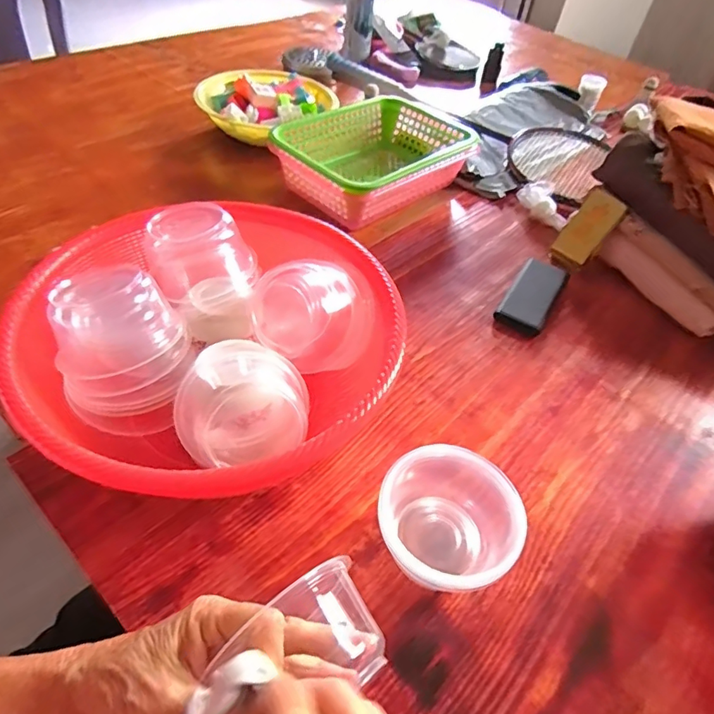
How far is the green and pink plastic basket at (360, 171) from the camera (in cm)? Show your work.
Edges: (294, 192), (451, 117)
Physical size ≈ 28.8 cm
Apparent size = √((451 − 294)² + (192 − 117)²) = 174 px
Focal length ≈ 510 px
Depth = focal length × physical size ÷ apparent size = 510 × 28.8 ÷ 174 = 84.4 cm
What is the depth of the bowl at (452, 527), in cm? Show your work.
Edges: (377, 518), (527, 518)
Physical size ≈ 12.8 cm
Apparent size = 527 − 377 = 150 px
Depth = focal length × physical size ÷ apparent size = 510 × 12.8 ÷ 150 = 43.5 cm
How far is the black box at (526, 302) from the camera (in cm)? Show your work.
Edges: (549, 263), (514, 330)
Physical size ≈ 10.4 cm
Apparent size = √((549 − 514)² + (330 − 263)²) = 76 px
Depth = focal length × physical size ÷ apparent size = 510 × 10.4 ÷ 76 = 69.8 cm
